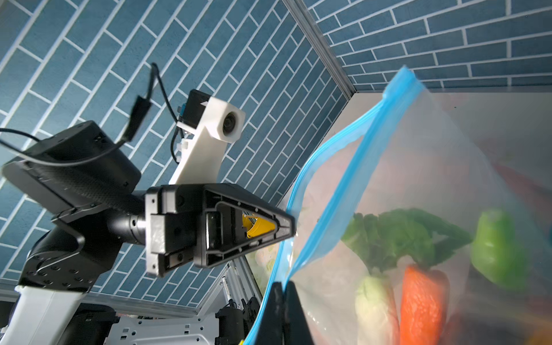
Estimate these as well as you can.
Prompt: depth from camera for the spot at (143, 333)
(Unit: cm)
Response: 35.4 cm

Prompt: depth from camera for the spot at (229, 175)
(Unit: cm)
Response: 67.1 cm

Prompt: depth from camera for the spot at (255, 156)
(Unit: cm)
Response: 69.3 cm

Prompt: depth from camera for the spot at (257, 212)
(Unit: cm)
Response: 15.8 cm

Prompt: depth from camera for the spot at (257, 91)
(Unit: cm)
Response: 62.6 cm

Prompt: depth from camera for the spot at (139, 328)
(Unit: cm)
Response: 35.9 cm

